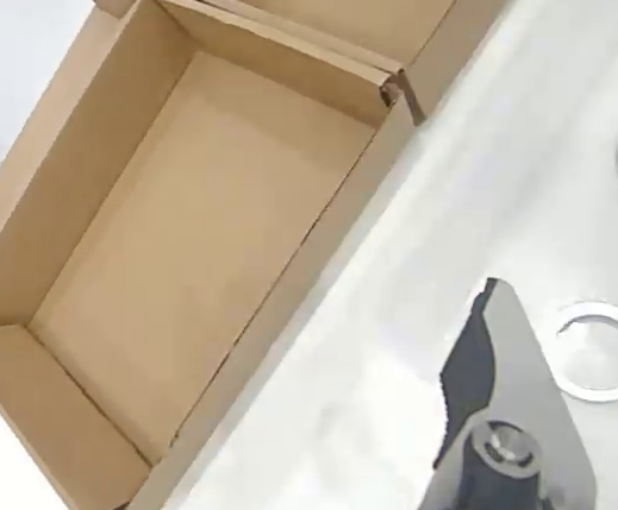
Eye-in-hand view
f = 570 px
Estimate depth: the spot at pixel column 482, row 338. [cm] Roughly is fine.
11 centimeters
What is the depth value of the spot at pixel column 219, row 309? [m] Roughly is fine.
0.40 meters
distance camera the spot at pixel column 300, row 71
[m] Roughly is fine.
0.38 meters
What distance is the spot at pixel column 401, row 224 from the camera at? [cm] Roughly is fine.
37 centimeters
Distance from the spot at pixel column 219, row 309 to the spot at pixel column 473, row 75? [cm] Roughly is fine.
22 centimeters
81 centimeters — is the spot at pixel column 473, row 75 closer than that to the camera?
Yes
